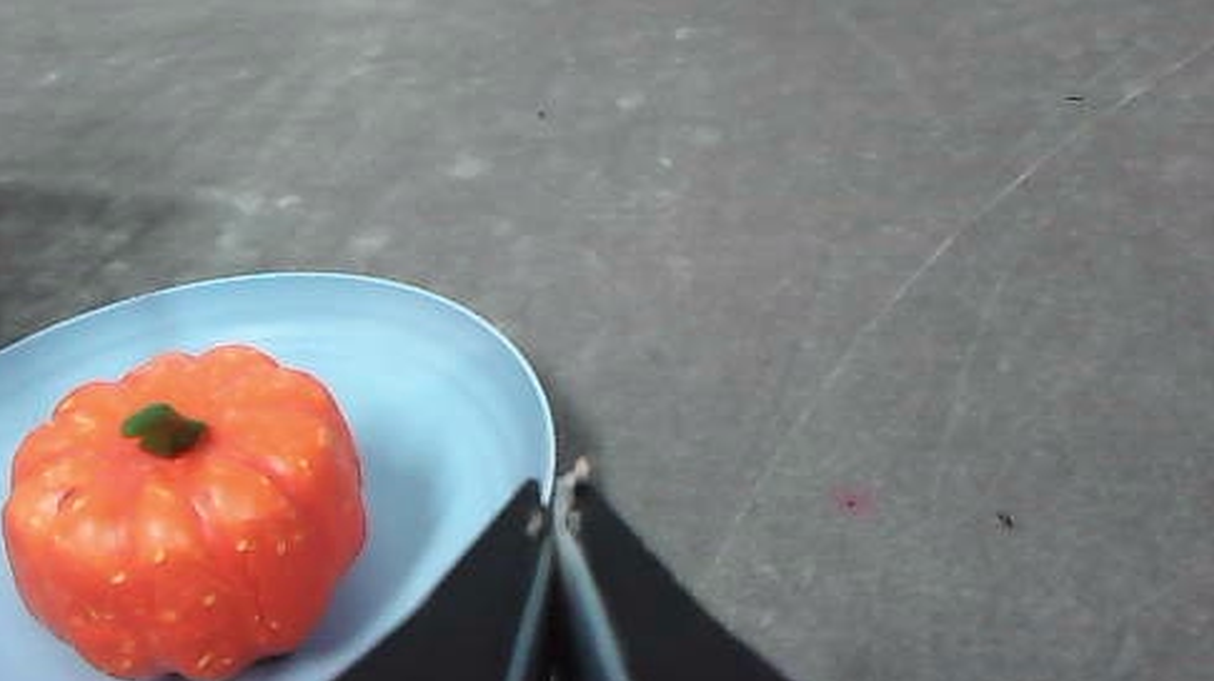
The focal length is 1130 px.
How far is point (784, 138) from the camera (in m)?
0.463
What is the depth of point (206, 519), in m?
0.240
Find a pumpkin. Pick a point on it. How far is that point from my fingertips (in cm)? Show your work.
Where the fingertips would meet: at (554, 509), depth ≈ 13.4 cm
Pumpkin: at (188, 506), depth ≈ 24.1 cm
Forward = object depth − fingertip depth = 24.1 − 13.4 = 10.7 cm
Right of the fingertips ≈ -7.8 cm
Down from the fingertips ≈ 2.0 cm
Total distance = √(forward² + right² + down²) = √(10.7² + (-7.8)² + 2.0²) = 13.4 cm
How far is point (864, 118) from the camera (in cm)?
47.0
